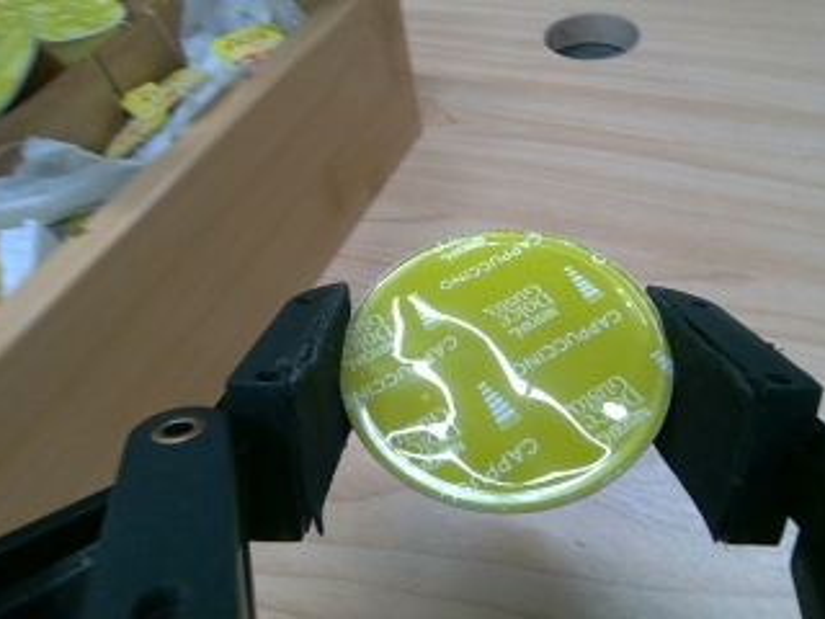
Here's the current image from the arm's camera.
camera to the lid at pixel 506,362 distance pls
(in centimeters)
Its depth is about 7.9 centimeters.
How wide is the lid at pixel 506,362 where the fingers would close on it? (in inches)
1.8 inches, roughly.
